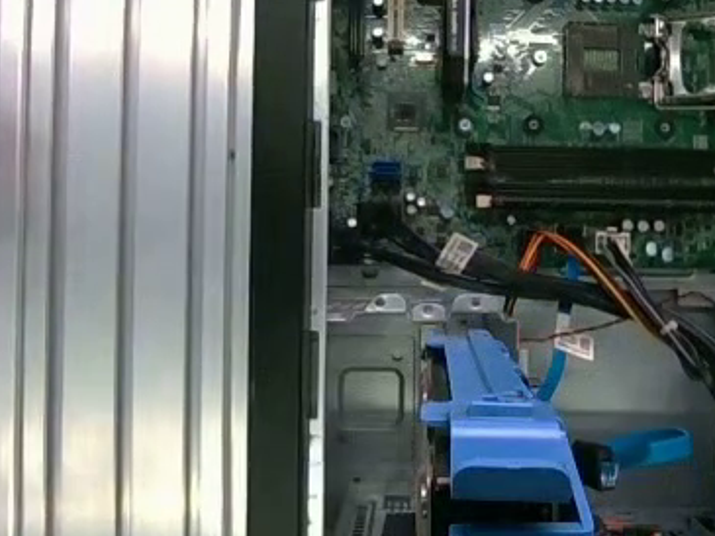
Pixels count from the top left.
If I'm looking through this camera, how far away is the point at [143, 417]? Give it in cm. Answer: I'd estimate 46.3 centimeters.
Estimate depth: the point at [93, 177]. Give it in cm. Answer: I'd estimate 46.6 centimeters.
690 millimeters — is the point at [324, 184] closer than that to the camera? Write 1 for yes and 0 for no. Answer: 1
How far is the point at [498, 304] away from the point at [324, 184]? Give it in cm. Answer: Close to 13.4 centimeters.
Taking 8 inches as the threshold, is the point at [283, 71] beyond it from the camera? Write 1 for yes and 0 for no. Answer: 1
